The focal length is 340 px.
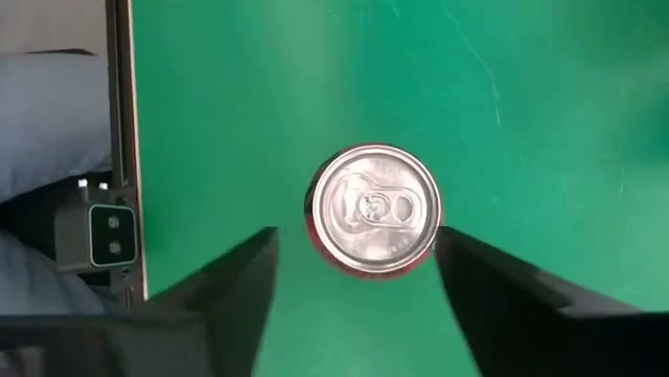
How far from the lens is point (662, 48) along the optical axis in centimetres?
27.0

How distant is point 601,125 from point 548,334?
0.276 metres

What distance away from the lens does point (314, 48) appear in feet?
0.933

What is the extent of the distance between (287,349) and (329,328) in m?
0.035

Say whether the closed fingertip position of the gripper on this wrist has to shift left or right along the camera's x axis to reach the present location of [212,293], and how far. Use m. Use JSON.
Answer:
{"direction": "left", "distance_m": 0.033}

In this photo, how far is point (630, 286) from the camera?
24.6 centimetres

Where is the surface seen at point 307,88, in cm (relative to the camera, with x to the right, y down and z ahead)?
(-2.0, -8.0, 28.0)

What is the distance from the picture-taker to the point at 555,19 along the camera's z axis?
0.909ft

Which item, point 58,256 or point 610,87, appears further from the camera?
point 610,87

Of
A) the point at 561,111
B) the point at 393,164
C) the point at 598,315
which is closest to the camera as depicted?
the point at 598,315

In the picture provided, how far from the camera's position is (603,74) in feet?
0.884

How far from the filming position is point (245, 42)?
289mm

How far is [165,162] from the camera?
0.912ft

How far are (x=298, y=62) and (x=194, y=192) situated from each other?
0.447 ft

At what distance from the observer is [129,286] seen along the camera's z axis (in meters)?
0.262

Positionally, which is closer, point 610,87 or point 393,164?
point 393,164

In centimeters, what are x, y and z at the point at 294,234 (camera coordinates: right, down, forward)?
(-2.9, 3.8, 26.4)

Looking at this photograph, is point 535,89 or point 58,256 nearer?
point 58,256

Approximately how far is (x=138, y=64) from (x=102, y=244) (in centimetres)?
15.8

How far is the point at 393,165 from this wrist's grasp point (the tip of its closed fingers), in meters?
0.043

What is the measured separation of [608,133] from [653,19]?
10.4cm

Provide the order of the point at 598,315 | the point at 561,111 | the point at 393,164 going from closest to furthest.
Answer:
1. the point at 598,315
2. the point at 393,164
3. the point at 561,111

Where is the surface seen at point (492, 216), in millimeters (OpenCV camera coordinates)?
(123, 24, 258)

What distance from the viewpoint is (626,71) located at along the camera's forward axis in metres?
0.269

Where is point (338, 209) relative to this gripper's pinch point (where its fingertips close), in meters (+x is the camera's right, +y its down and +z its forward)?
(-0.008, -0.009, 0.028)

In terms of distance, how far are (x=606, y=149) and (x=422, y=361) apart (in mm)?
216

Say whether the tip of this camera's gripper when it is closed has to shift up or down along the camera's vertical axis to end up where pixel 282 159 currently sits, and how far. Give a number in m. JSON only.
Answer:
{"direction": "up", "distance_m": 0.039}
